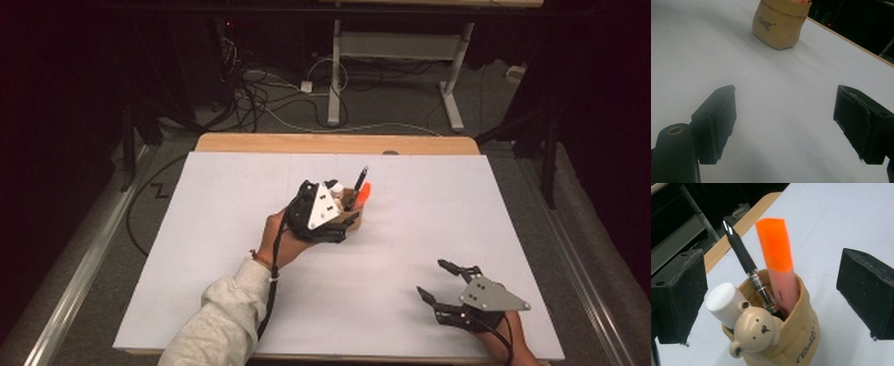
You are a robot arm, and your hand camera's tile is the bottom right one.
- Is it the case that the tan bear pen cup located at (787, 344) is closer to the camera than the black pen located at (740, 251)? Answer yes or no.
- Yes.
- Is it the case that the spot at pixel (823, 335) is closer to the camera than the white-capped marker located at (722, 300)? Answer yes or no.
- No.
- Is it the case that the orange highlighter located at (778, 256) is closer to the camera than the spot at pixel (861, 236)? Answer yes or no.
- Yes.
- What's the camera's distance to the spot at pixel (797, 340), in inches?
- 5.9 inches from the camera.
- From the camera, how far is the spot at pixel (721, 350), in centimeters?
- The spot at pixel (721, 350) sits about 23.0 centimeters away.
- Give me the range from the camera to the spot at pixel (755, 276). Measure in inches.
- Roughly 6.8 inches.
